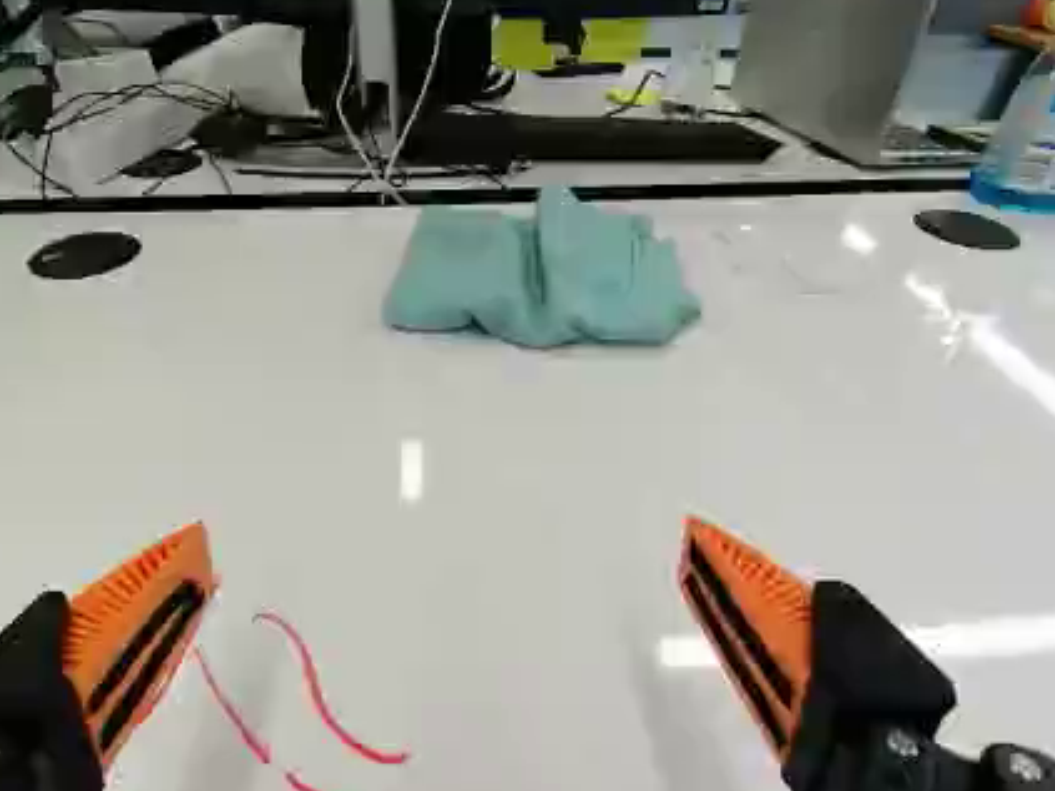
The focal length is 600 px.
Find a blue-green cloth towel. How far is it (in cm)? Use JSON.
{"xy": [567, 273], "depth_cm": 44.4}
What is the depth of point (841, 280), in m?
0.497
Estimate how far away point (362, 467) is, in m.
0.315
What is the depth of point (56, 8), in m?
0.563
